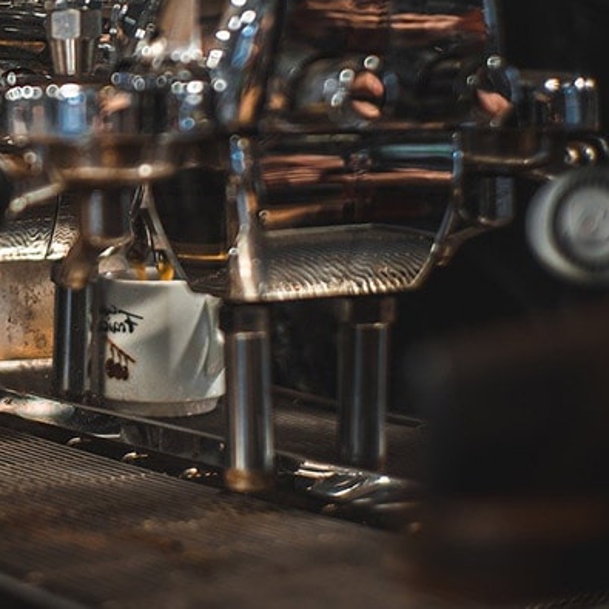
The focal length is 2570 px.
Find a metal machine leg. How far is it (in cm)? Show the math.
Location: (248, 397)
Edges: (245, 306), (250, 491)
Size in the image = √((250 - 245)² + (491 - 306)²) = 185 px
True size ≈ 6.7 cm
Distance = focal length · true size / size in the image = 2570 · 6.7 / 185 = 93.1 cm
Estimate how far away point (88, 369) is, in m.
1.140
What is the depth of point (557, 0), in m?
1.084
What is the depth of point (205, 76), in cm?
87.1
